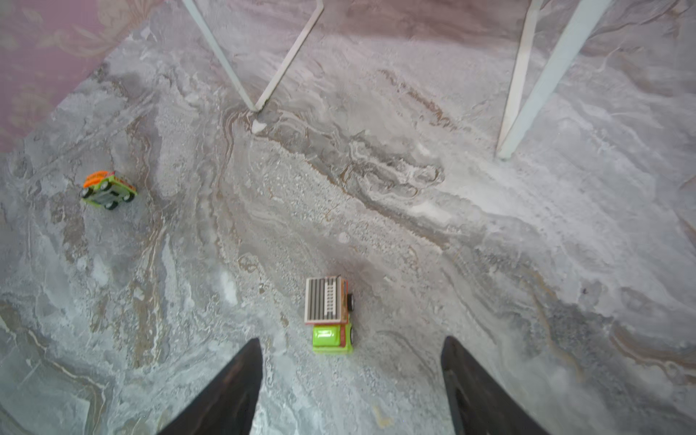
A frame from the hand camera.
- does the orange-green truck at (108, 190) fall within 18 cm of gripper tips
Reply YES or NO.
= NO
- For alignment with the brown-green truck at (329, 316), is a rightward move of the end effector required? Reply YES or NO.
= NO
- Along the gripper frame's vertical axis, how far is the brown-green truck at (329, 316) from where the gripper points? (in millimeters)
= down 48
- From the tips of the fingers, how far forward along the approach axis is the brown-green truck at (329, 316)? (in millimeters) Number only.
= 59
